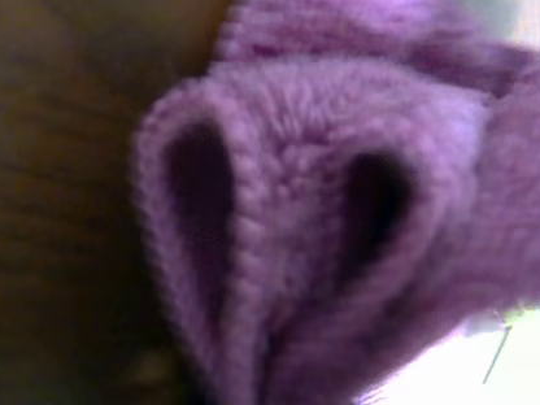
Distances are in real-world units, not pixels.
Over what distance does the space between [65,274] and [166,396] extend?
41 millimetres

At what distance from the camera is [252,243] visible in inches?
2.48

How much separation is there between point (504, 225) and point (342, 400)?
39mm

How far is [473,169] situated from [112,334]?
6.5 centimetres

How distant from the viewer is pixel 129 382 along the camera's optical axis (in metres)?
0.074

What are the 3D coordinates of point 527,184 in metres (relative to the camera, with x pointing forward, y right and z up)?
(0.072, 0.044, 0.003)

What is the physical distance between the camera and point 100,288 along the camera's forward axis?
0.062m

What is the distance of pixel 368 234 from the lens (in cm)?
6.9

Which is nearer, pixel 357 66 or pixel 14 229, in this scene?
pixel 14 229

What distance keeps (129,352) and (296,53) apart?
0.191ft

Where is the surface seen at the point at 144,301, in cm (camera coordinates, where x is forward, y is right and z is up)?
(7.0, -2.1, -1.7)

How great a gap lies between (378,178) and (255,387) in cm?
3.8

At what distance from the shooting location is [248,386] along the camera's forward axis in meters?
0.064

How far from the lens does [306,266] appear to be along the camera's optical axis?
0.067m

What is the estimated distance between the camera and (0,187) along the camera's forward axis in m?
0.047

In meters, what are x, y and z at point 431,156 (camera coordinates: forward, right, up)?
(0.066, 0.025, 0.007)

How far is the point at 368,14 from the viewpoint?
0.251 feet

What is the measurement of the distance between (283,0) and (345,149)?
0.025 metres

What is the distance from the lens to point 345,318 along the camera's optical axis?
67 mm
